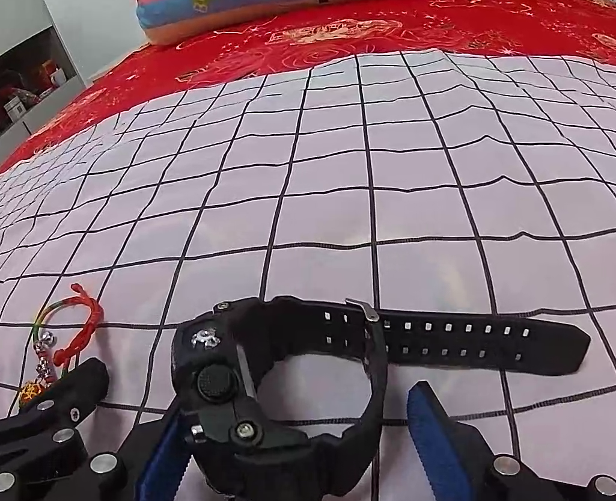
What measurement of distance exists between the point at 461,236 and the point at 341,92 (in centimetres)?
18.9

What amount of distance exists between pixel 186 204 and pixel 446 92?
0.209 metres

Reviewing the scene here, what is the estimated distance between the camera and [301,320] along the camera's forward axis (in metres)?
0.122

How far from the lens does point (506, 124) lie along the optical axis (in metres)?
0.214

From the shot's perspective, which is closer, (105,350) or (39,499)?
(39,499)

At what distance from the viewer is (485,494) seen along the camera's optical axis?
5.8cm

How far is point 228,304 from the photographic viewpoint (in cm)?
10.9

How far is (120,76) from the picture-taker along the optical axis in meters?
0.735

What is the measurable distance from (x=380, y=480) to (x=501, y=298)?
0.082 metres

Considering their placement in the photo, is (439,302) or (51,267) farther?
(51,267)

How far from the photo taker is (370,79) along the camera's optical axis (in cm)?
30.1

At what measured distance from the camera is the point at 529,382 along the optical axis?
103mm

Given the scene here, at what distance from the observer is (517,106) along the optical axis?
232mm

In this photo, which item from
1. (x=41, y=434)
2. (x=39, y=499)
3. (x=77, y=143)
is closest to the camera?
(x=39, y=499)

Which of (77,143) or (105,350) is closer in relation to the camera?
(105,350)

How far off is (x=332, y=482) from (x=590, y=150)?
24.6cm

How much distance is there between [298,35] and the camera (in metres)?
0.522

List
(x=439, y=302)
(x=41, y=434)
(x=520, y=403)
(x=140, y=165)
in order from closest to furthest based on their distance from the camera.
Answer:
1. (x=41, y=434)
2. (x=520, y=403)
3. (x=439, y=302)
4. (x=140, y=165)

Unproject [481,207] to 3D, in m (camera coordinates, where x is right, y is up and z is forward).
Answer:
(0.084, 0.023, 0.166)

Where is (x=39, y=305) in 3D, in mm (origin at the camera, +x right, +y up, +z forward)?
(-164, -27, 181)

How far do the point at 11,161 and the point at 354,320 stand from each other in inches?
28.88

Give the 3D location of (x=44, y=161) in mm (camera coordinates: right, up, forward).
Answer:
(-361, 138, 409)
